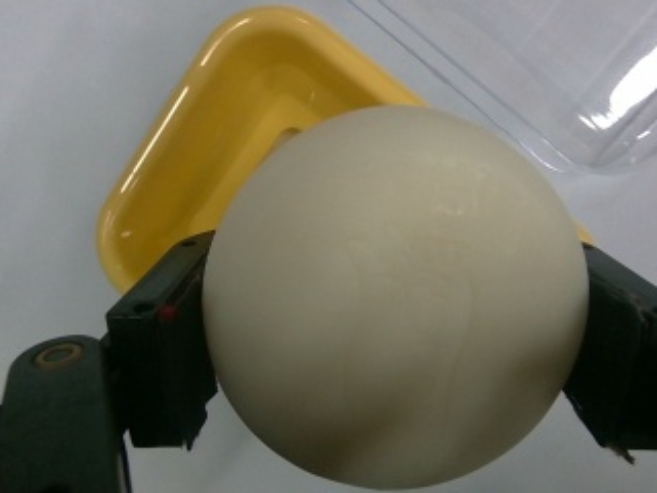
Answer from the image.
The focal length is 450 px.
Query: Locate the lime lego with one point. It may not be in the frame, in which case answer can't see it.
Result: can't see it
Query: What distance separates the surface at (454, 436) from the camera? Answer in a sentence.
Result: The surface at (454, 436) appears at a camera distance of 75 mm.
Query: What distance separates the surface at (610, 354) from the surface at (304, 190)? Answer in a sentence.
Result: As the crow flies, the surface at (610, 354) to the surface at (304, 190) is 58 mm.
